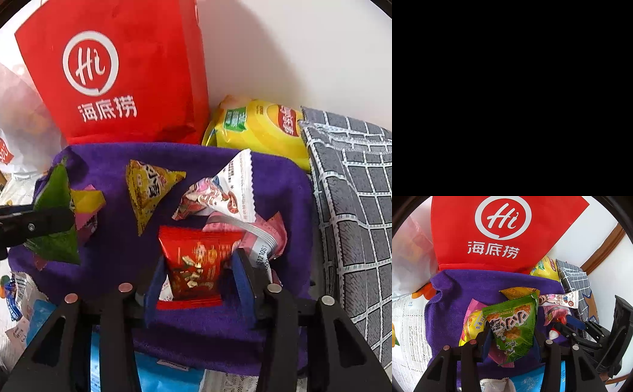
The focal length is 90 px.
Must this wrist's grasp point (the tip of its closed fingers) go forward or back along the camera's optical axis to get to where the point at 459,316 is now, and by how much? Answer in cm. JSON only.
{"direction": "forward", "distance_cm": 2.6}

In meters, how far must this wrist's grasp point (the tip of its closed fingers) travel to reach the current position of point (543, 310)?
0.127

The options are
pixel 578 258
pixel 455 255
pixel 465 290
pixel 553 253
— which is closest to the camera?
pixel 455 255

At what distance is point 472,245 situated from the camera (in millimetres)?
127

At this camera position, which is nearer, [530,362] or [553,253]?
[530,362]

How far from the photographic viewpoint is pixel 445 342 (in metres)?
0.113

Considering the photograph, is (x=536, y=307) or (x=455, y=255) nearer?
(x=536, y=307)

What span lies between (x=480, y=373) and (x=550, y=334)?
0.153 metres

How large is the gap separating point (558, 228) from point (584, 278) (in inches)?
13.58

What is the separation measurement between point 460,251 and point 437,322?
0.127 metres

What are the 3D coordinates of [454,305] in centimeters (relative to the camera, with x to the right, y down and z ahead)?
(-11.2, 1.0, 16.0)

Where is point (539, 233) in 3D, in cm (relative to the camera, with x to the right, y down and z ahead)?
(5.0, -11.6, 12.4)

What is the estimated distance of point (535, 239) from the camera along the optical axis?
0.135 m

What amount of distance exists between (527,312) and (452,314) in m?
0.140

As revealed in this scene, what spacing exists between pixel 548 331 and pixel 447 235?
0.287 meters

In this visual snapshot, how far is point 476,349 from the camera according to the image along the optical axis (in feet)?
0.226

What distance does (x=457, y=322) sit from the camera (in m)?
0.150

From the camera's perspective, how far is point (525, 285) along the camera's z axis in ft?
0.782

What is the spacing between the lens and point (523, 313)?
0.326 ft

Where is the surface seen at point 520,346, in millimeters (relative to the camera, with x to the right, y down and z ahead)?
(11, 50, 93)

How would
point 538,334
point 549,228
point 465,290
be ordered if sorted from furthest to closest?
point 465,290, point 549,228, point 538,334

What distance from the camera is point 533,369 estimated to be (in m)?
0.128

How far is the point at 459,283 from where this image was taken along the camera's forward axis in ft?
0.581

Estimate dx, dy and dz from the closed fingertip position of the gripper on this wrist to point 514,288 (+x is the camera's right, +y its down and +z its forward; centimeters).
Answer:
(0.9, -6.1, 5.9)

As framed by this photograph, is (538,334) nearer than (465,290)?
Yes

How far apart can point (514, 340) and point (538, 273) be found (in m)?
0.208

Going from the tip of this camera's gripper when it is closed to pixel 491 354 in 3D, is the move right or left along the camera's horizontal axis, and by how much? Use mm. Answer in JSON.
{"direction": "left", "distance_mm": 23}
